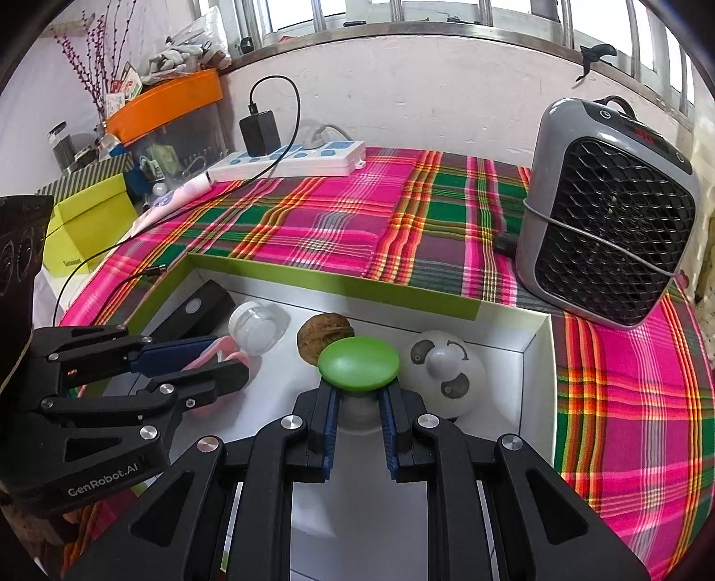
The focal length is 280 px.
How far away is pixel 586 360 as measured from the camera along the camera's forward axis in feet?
0.39

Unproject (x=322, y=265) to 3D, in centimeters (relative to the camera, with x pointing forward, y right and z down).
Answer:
(20.3, -2.5, -2.5)

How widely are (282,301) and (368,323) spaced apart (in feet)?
0.19

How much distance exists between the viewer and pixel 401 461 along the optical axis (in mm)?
68

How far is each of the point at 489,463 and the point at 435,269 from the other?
142mm

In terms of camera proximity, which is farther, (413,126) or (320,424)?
(413,126)

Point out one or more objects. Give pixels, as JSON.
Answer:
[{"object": "walnut", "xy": [324, 338]}]

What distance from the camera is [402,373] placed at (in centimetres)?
12.4

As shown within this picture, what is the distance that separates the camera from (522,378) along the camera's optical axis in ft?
0.41

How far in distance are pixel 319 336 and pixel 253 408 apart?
0.06m

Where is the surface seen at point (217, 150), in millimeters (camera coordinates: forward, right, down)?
(476, -299, -321)

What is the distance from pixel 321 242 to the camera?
8.76 inches

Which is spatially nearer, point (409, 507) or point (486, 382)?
point (409, 507)

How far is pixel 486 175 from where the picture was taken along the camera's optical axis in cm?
29.4

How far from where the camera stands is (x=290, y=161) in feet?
1.05

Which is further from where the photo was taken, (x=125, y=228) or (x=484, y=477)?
(x=125, y=228)

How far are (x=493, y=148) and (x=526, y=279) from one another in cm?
33.5

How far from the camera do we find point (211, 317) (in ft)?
0.52
